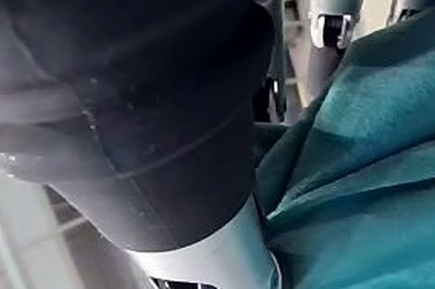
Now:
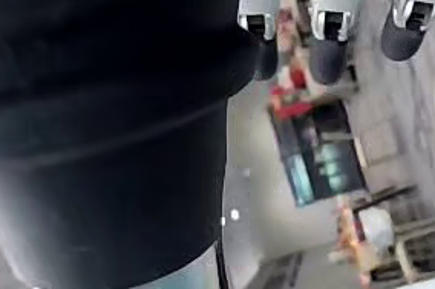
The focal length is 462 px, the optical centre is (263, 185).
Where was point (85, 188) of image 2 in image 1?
on the gripper
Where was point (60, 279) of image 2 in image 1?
on the gripper
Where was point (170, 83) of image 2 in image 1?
on the gripper
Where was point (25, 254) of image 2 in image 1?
on the gripper
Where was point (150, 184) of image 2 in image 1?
on the gripper
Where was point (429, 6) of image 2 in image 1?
on the gripper
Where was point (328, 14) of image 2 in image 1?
on the gripper
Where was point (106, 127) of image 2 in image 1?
on the gripper
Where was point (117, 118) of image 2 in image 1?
on the gripper
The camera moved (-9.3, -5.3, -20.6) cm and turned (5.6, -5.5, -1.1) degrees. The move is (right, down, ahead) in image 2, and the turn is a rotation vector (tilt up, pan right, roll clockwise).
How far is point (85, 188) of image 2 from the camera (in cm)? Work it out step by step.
Match in image 1: it moves with the camera, so can't triangulate
Depth ≈ 5.5 cm
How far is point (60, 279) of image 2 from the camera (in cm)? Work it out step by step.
Match in image 1: it moves with the camera, so can't triangulate
Depth ≈ 6.1 cm
